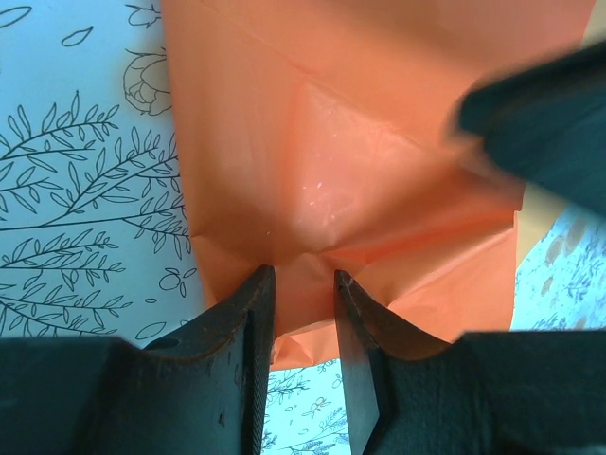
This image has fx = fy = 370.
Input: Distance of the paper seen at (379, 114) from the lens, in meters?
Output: 0.151
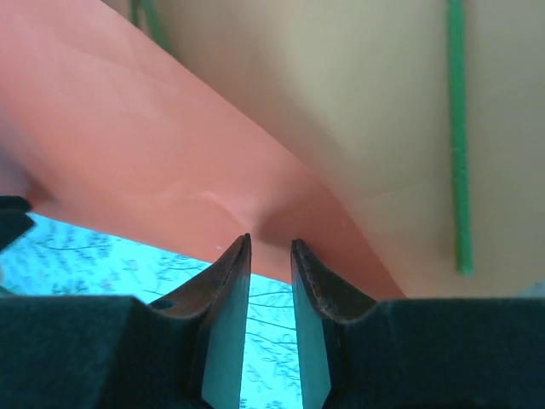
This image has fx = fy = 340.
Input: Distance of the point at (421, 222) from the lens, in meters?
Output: 0.130
